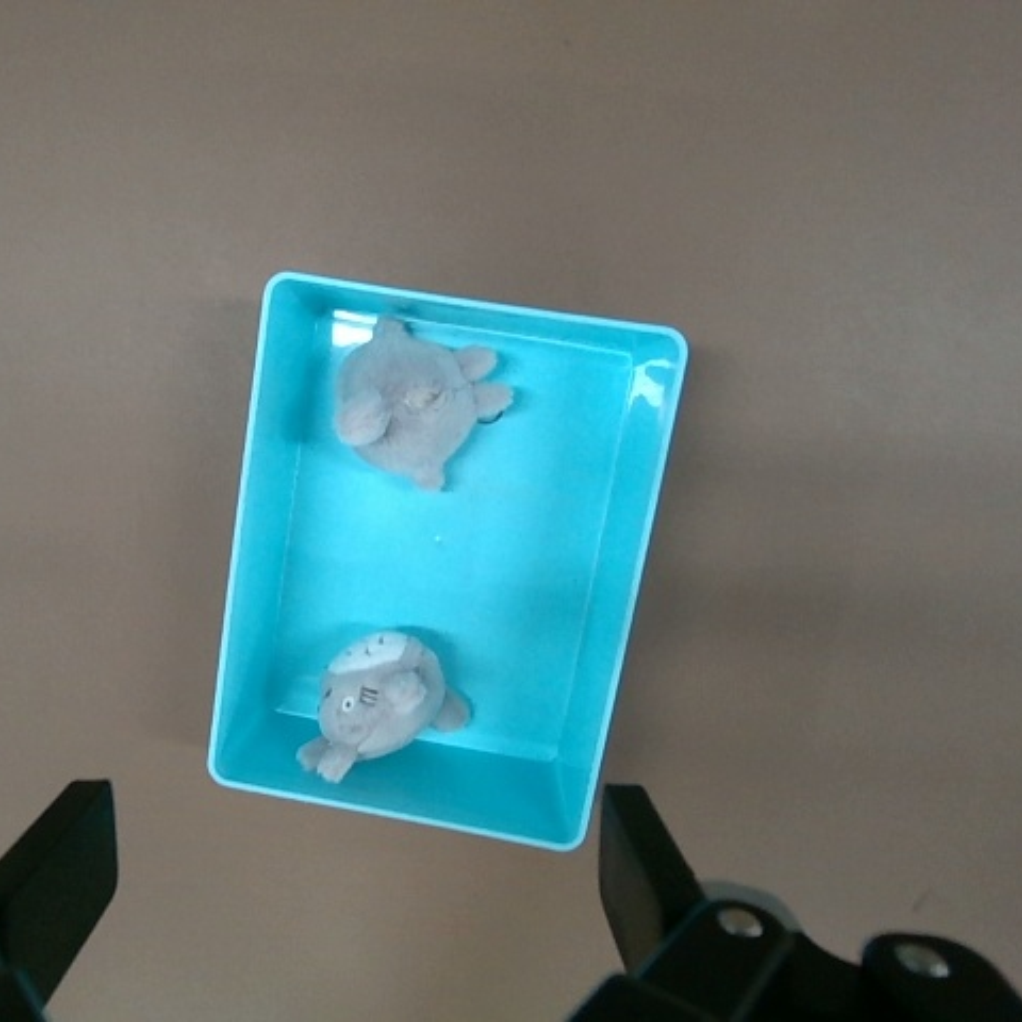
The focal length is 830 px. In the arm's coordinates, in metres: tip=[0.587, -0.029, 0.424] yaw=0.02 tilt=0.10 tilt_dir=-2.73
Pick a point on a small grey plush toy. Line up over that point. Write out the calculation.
Small grey plush toy: at (409, 394)
Spot straight below the gripper: (450, 531)
Gap right in the image ≈ -0.022 m
Gap up in the image ≈ 0.094 m
Image right, in the arm's axes = (cos(yaw), sin(yaw)) = (cos(0.02), sin(0.02)) = (1.000, 0.020)
Image up, in the arm's axes = (-sin(yaw), cos(yaw)) = (-0.020, 1.000)
Move = gap right × image right + gap up × image up = -0.022 × (1.000, 0.020) + 0.094 × (-0.020, 1.000) = (-0.024, 0.094) m
Target = tip + move = (0.587, -0.029) + (-0.024, 0.094) = (0.563, 0.065) m
Length of the move = √((-0.024)² + 0.094²) = 0.097 m
Lined up before the move (within 0.02 m)? 0.097 ≥ 0.02, so no
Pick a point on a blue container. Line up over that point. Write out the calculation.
Blue container: at (509, 569)
Spot straight below the gripper: (450, 531)
Gap right in the image ≈ 0.041 m
Gap up in the image ≈ -0.028 m
Image right, in the arm's axes = (cos(yaw), sin(yaw)) = (cos(0.02), sin(0.02)) = (1.000, 0.020)
Image up, in the arm's axes = (-sin(yaw), cos(yaw)) = (-0.020, 1.000)
Move = gap right × image right + gap up × image up = 0.041 × (1.000, 0.020) + (-0.028) × (-0.020, 1.000) = (0.042, -0.027) m
Target = tip + move = (0.587, -0.029) + (0.042, -0.027) = (0.629, -0.056) m
Length of the move = √(0.042² + (-0.027)²) = 0.050 m
Lined up before the move (within 0.02 m)? 0.050 ≥ 0.02, so no
